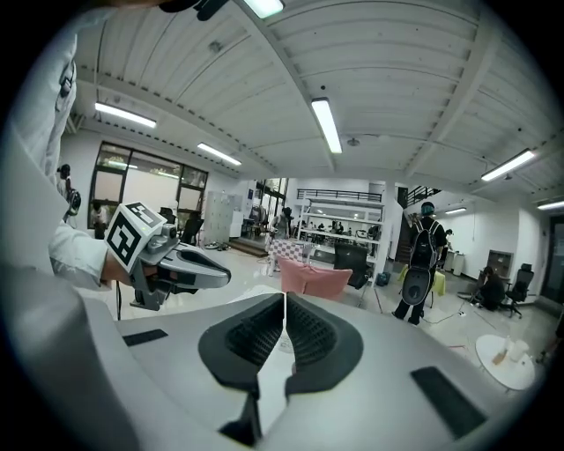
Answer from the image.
Report the depth value at the point at (233, 212). A rough figure will do.
About 496 cm
Report the depth value at the point at (243, 280). A rough figure will do.
About 249 cm
Report the depth value at the point at (306, 277). A rough figure will do.
About 99 cm
Report the depth value at the point at (384, 274). A rough figure will do.
About 270 cm
Report the depth value at the point at (183, 186). A rough figure will do.
About 374 cm
Report the depth value at the point at (338, 129). A rough figure will do.
About 202 cm
